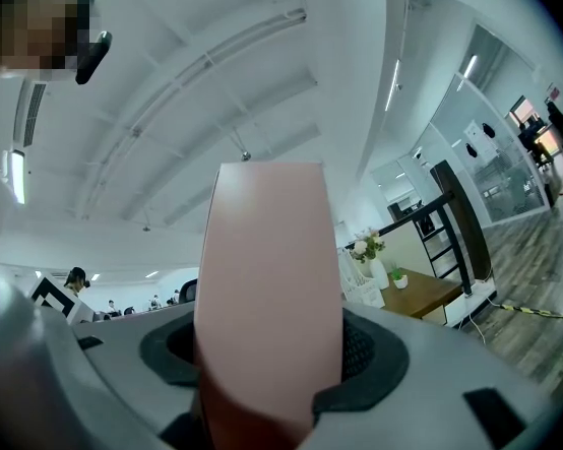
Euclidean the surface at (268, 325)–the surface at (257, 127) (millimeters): 3278
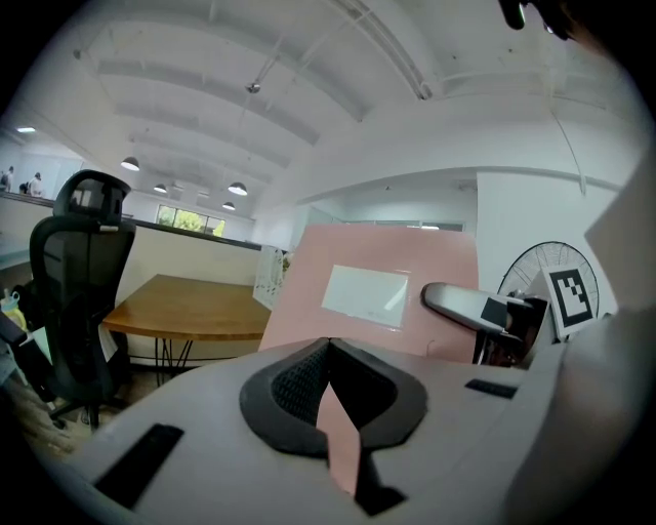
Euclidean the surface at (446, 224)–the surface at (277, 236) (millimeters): 4163
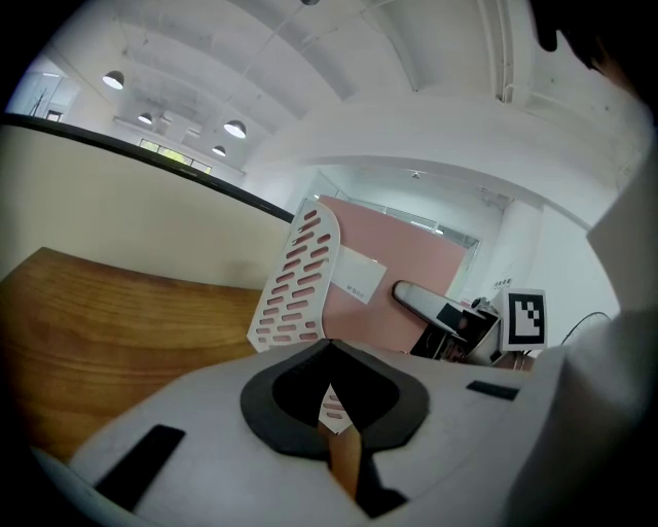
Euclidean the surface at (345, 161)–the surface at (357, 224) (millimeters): 2365
